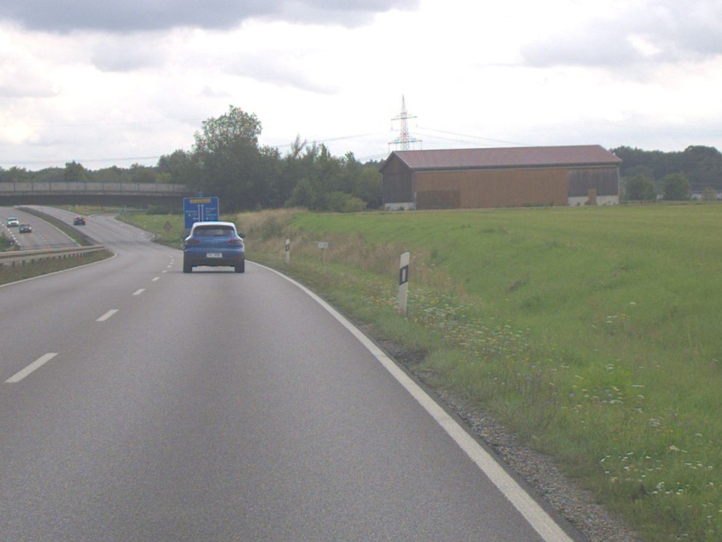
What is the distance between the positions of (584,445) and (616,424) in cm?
75

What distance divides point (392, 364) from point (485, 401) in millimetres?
3849

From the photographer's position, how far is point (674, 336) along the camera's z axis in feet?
87.1

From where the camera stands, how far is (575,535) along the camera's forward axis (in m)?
10.1

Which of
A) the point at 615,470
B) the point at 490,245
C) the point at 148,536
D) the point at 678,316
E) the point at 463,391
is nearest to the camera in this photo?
the point at 148,536

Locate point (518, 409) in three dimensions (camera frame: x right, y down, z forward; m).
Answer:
(1.22, 1.06, 16.45)

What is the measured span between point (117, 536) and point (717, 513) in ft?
9.58

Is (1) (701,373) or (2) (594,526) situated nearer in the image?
(2) (594,526)

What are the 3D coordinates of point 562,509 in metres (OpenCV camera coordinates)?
(1.04, 1.23, 10.99)

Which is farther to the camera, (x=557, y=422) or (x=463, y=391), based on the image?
(x=463, y=391)

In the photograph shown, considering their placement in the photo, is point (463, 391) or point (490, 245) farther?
point (490, 245)

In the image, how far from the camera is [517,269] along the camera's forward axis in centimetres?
5118

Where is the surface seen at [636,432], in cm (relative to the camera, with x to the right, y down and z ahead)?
(174, 102, 1344)

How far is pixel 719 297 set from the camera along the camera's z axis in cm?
2899

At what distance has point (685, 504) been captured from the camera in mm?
10941

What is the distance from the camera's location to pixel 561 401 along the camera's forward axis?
1659cm

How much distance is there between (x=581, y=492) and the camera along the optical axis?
12.1 meters

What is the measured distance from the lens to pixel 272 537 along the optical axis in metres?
9.99

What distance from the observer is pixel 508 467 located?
12772 millimetres

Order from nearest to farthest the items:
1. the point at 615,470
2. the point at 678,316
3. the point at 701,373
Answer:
the point at 615,470 < the point at 701,373 < the point at 678,316

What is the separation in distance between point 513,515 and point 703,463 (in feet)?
7.13

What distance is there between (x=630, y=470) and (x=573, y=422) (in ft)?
8.35

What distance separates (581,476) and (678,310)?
53.8 ft
